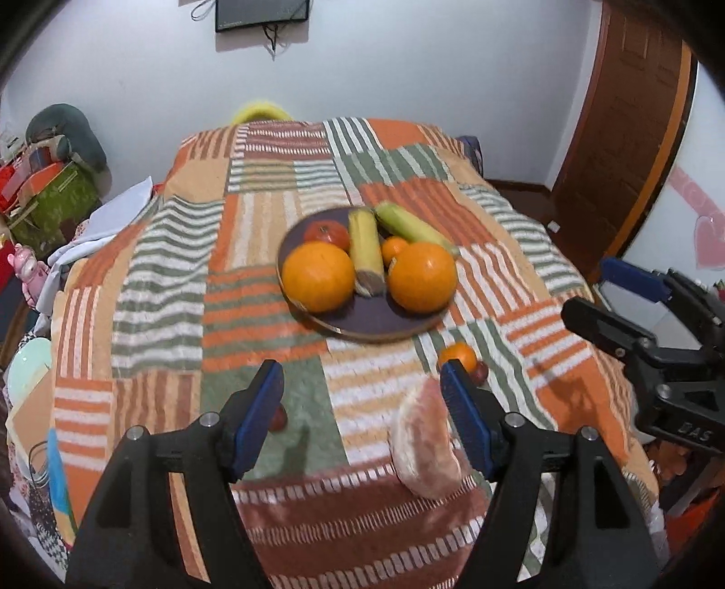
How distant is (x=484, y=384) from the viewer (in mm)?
227

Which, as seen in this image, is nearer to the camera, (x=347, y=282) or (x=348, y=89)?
(x=347, y=282)

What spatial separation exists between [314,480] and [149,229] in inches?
14.02

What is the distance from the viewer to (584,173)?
1410mm

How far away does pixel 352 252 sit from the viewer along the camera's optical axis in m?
0.28

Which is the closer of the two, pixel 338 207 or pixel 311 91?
pixel 338 207

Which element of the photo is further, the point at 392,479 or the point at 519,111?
the point at 519,111

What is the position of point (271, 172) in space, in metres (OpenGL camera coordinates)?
(-0.165, 0.213, -0.444)

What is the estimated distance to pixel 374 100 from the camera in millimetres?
1149

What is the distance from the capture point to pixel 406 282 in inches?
9.52

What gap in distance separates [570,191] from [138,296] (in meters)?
2.40

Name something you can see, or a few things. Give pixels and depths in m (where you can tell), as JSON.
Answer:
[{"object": "peeled pomelo segment", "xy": [423, 449], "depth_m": 0.168}, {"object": "red tomato", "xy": [326, 232], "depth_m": 0.270}, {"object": "wooden door", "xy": [625, 127]}, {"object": "small mandarin", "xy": [393, 248]}, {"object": "dark plate", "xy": [363, 324], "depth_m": 0.254}, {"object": "loose mandarin", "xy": [457, 352]}]

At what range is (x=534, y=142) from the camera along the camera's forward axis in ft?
4.93

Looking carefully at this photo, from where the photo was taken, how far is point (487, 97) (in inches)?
47.60

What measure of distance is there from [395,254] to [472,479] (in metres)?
0.23

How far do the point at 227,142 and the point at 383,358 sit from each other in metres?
0.51

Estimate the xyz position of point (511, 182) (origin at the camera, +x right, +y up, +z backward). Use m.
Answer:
(1.097, 0.819, -1.751)

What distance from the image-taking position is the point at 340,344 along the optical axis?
0.24 metres
